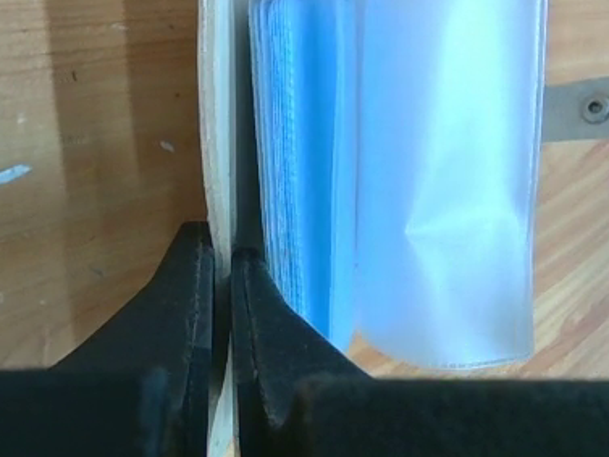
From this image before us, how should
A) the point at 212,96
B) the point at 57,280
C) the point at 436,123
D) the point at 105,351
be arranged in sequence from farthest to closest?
1. the point at 436,123
2. the point at 57,280
3. the point at 212,96
4. the point at 105,351

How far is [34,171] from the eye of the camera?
0.434 feet

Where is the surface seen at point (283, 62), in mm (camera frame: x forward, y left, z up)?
(128, 4, 31)

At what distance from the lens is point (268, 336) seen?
0.308 ft

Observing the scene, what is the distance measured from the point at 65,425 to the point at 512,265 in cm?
16.3

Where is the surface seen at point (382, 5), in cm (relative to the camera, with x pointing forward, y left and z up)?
(16.2, -1.8, 5.2)

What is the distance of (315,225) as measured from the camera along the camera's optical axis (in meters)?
0.14

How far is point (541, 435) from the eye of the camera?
0.115ft

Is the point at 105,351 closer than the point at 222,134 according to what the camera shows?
Yes

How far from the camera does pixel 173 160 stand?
158 millimetres

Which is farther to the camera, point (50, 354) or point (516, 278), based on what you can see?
point (516, 278)

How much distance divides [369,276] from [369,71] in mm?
50

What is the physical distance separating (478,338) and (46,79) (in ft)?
0.40

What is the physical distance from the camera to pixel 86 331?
0.495ft

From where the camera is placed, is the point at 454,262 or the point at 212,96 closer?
the point at 212,96

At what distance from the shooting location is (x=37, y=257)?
13.7 centimetres

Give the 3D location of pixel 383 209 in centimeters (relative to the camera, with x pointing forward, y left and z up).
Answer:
(17.3, -1.9, 0.5)

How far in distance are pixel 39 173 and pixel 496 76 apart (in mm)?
116

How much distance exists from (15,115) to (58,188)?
1.8cm

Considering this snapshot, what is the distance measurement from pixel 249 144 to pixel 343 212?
36 millimetres

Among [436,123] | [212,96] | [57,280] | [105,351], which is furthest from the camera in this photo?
[436,123]

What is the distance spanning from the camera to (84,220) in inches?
5.65

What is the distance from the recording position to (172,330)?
0.09 meters
